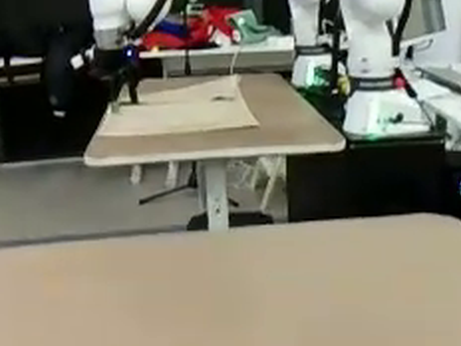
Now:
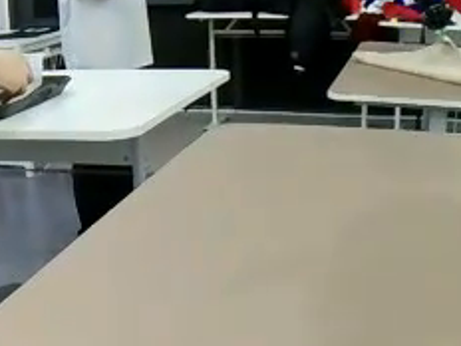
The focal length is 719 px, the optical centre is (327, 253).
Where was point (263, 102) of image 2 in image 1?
[26, 152]
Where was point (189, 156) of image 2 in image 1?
out of view
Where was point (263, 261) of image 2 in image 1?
out of view
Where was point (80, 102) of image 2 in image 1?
out of view
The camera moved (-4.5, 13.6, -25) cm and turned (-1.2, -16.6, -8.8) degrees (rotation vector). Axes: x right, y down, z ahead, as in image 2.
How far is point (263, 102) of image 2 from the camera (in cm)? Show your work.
Same point in image 1: (26, 152)
Lens distortion: too large to triangulate
Depth ≈ 494.6 cm
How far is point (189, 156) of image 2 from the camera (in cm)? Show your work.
Same point in image 1: out of view, so can't triangulate
Depth ≈ 89.1 cm
